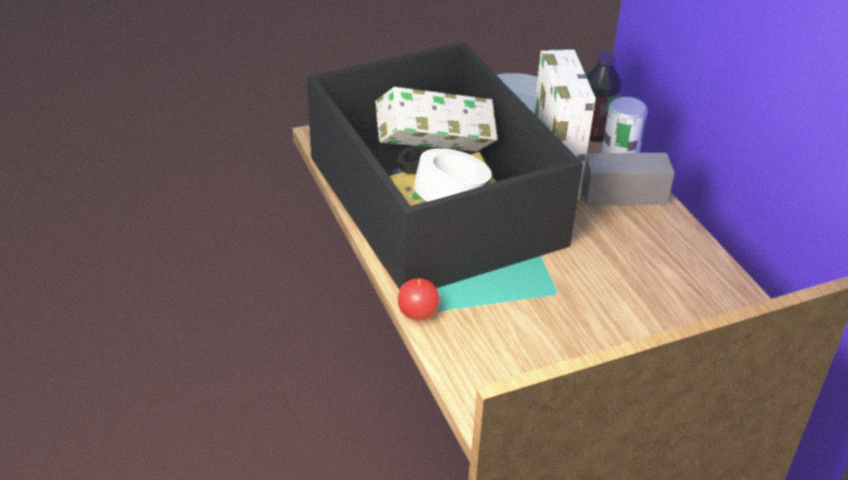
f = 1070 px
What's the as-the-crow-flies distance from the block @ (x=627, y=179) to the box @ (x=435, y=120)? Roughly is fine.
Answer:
0.3 meters.
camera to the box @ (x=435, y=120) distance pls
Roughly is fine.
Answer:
1.7 meters.
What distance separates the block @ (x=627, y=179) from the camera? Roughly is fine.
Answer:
1.8 meters.
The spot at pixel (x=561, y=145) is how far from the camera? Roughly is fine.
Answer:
1.7 meters.
